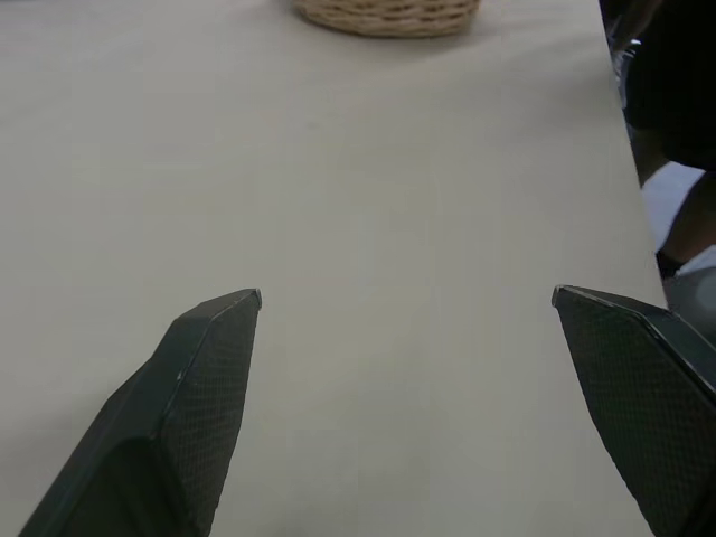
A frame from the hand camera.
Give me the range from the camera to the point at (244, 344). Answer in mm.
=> ~89 millimetres
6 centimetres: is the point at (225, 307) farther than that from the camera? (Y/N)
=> Y
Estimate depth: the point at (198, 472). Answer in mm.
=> ~65 millimetres
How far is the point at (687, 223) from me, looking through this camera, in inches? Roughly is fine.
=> ~37 inches
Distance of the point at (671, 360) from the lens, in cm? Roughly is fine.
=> ~6 centimetres
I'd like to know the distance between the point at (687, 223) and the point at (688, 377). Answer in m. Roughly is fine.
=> ~1.11 metres
